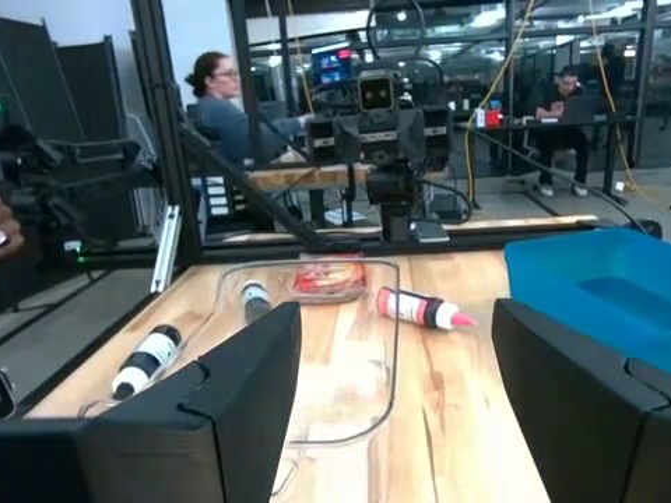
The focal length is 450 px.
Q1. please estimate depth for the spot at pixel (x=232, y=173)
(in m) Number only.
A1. 0.751

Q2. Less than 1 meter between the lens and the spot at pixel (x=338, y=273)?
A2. yes

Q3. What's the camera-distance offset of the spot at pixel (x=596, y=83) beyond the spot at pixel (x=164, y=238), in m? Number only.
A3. 3.295

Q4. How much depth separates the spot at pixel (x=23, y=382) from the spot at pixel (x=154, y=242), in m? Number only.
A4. 0.376

